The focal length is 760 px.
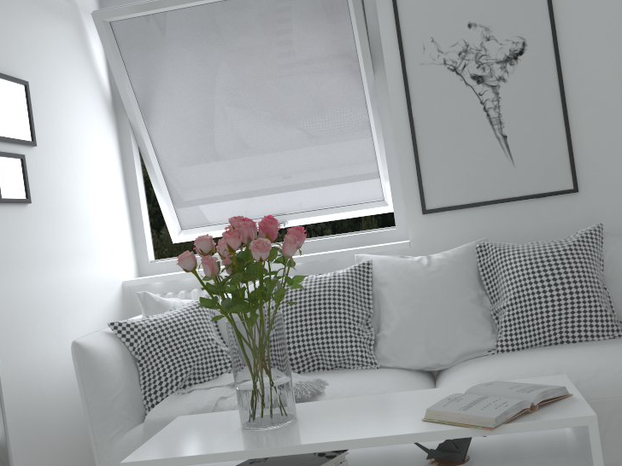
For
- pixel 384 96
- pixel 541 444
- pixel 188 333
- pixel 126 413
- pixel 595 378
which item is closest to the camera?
pixel 541 444

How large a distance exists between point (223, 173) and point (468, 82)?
1.41m

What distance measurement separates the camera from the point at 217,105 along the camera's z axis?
3920mm

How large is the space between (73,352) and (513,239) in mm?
1996

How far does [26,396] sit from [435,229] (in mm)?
1905

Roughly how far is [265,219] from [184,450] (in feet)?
2.24

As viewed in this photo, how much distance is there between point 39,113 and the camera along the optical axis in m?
3.20

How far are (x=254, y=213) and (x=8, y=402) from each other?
72.9 inches

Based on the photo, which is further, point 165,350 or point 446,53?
point 446,53

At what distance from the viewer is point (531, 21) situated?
11.4 ft

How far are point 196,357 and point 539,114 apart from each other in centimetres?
189

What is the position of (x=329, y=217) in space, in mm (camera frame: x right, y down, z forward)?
(102, -87, 4182)

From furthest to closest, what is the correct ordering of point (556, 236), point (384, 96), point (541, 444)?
1. point (384, 96)
2. point (556, 236)
3. point (541, 444)

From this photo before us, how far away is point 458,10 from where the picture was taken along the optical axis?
352cm

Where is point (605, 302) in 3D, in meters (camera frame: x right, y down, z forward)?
(1.15, 0.27, 2.92)

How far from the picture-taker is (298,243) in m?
2.17

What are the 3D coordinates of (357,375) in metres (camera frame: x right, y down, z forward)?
(0.18, 0.55, 2.90)

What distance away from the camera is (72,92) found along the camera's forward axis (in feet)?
11.6

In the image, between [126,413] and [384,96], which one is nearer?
[126,413]

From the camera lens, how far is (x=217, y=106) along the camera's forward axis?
12.9 feet

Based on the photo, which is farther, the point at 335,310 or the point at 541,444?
the point at 335,310

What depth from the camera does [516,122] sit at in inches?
137

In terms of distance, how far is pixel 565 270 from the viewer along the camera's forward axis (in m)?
2.96
